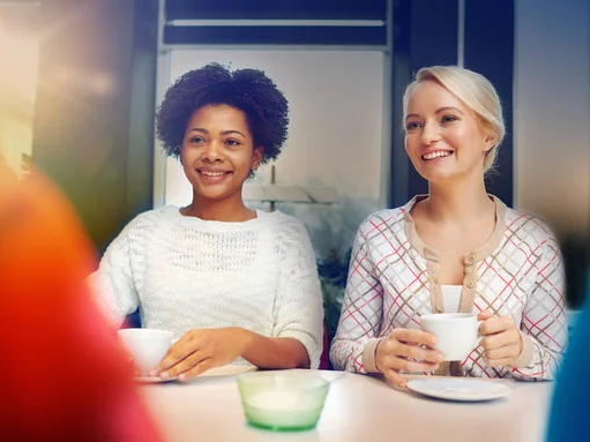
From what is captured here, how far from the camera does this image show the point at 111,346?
349 mm

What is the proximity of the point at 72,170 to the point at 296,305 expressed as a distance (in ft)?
1.97

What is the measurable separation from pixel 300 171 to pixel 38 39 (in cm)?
69

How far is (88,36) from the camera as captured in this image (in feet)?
4.46

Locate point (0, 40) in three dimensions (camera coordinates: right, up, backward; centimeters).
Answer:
(-68, 42, -136)

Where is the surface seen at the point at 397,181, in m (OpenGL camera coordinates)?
(0.21, 0.08, -1.24)

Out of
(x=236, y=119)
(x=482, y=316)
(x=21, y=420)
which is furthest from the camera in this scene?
(x=236, y=119)

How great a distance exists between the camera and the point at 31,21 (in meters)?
1.37

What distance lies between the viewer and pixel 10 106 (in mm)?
1339

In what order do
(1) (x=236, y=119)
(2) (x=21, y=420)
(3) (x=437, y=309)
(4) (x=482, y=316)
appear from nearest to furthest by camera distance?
1. (2) (x=21, y=420)
2. (4) (x=482, y=316)
3. (3) (x=437, y=309)
4. (1) (x=236, y=119)

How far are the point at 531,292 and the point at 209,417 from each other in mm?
681

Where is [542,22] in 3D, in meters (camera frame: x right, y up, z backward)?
(0.51, 0.41, -1.25)

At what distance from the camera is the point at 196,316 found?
121 centimetres

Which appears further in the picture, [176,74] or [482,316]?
[176,74]

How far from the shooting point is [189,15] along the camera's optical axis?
4.28ft

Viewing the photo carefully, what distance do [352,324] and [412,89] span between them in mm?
477

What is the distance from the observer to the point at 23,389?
1.11 ft

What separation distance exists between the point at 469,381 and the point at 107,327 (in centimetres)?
64

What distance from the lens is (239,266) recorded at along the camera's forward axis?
1.25 m

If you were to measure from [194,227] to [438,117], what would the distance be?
554mm

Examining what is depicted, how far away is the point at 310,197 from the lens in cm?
127

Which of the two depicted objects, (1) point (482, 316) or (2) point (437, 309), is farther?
(2) point (437, 309)

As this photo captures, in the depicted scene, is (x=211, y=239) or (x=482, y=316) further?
(x=211, y=239)
